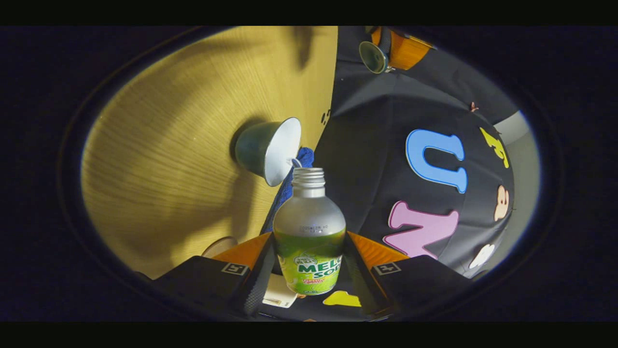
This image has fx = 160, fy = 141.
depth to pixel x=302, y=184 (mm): 123
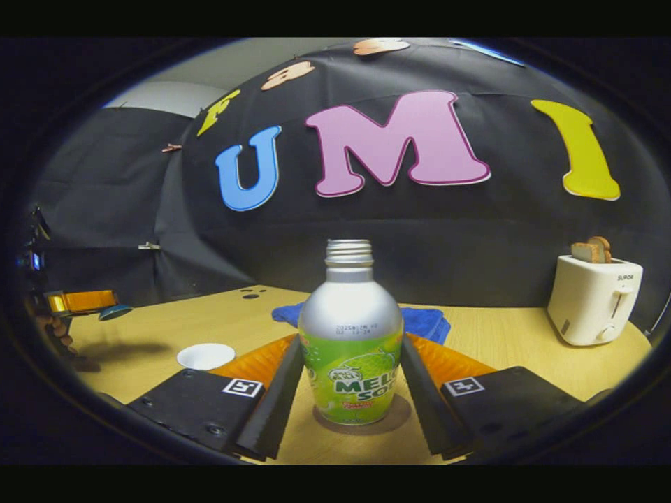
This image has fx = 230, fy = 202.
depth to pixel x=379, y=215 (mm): 494
